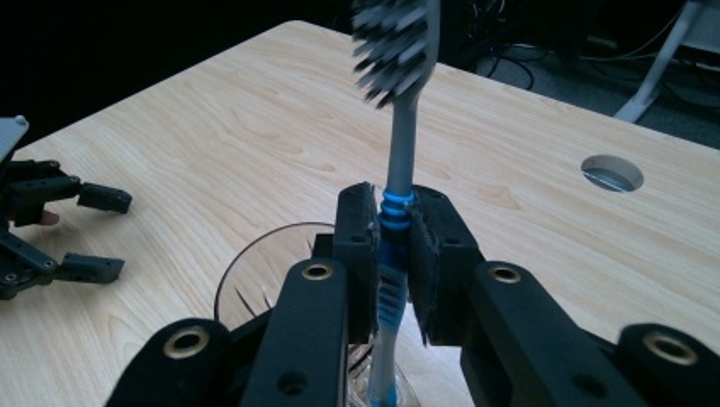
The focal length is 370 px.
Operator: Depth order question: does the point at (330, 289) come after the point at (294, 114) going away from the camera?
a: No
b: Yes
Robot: a
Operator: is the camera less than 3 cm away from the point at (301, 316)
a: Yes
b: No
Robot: b
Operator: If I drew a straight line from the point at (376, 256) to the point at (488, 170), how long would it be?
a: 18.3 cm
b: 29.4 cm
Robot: b
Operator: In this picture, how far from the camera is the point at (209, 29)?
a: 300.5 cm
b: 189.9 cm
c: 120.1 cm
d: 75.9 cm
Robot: d
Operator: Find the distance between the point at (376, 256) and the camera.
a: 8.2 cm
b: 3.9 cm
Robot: a
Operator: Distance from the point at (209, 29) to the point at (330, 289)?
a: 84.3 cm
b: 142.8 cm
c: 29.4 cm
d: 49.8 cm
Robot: a
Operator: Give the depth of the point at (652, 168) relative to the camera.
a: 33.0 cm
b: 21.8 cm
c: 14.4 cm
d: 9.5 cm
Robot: a
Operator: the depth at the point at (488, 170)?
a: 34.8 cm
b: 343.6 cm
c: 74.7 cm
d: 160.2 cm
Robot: a
